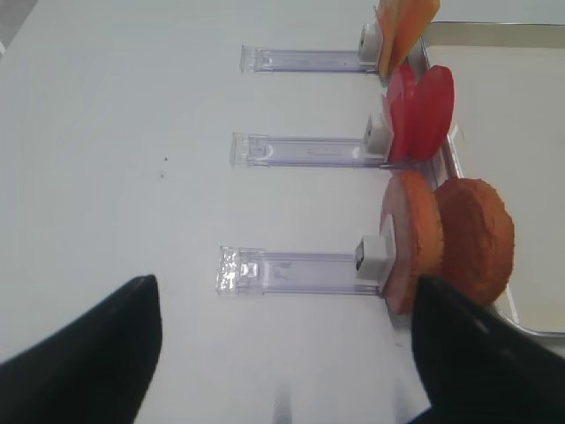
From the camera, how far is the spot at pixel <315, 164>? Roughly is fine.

Approximately 41 centimeters

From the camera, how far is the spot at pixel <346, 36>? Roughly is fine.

Approximately 52 centimeters

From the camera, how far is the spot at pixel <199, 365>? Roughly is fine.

Approximately 30 centimeters

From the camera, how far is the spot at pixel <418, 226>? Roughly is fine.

Approximately 26 centimeters

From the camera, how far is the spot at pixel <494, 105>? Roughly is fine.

Approximately 45 centimeters

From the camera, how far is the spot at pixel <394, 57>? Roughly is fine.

Approximately 44 centimeters

